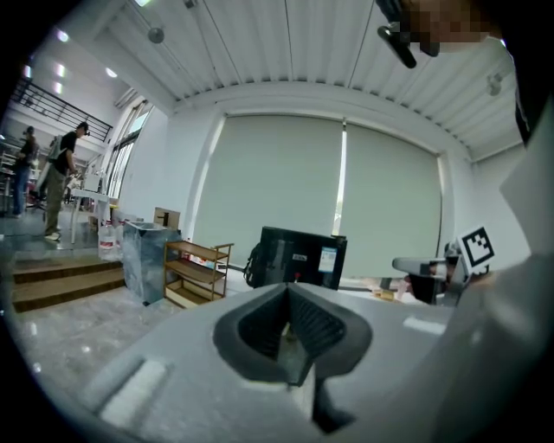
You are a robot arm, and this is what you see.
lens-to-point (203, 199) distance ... 1.67 m
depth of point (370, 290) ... 1.42 m
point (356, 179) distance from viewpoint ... 1.51 m
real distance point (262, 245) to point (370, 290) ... 1.69 m
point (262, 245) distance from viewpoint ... 0.61 m
